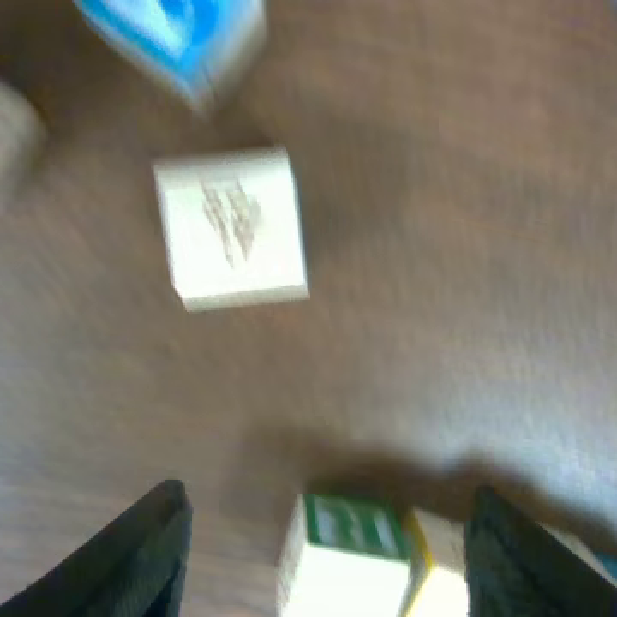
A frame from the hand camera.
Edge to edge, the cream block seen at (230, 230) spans 1.2 inches.
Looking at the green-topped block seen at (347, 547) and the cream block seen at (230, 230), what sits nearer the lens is the cream block.
